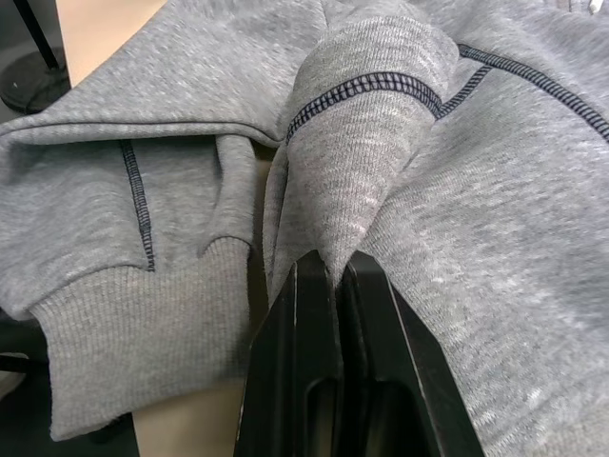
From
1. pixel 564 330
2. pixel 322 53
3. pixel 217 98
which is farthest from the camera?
pixel 217 98

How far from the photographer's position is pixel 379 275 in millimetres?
75

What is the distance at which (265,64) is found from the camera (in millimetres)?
200

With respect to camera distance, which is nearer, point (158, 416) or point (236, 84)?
point (158, 416)

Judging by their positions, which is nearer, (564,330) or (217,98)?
(564,330)

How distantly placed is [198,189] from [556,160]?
126 millimetres

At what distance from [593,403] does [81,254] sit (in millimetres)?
142

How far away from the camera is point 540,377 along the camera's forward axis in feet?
0.263

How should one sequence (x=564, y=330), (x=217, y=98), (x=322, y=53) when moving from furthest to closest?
(x=217, y=98) > (x=322, y=53) > (x=564, y=330)

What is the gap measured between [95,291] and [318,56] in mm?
102

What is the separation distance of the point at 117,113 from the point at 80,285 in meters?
0.067

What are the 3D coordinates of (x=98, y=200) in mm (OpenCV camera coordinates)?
(-77, -11, 142)

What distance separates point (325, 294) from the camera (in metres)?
0.071

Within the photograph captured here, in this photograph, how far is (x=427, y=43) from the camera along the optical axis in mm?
110

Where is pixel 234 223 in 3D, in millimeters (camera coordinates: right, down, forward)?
(-24, -2, 137)

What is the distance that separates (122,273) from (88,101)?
72mm

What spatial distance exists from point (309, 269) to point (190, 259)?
69mm

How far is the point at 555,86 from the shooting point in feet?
0.410

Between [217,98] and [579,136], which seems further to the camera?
[217,98]

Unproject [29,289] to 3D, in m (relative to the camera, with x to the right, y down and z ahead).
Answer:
(-0.085, 0.019, 0.116)

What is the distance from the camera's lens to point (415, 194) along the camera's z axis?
11.3 centimetres

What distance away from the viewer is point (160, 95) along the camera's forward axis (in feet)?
0.513

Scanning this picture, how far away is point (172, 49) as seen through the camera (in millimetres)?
178
